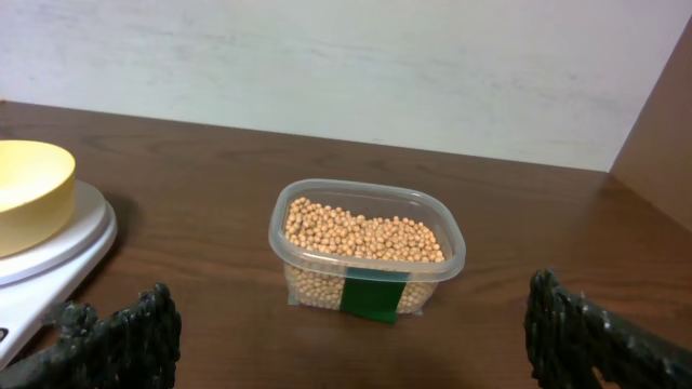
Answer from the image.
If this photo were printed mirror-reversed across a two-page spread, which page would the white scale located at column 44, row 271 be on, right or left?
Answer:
right
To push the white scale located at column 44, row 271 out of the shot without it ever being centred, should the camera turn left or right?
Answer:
right
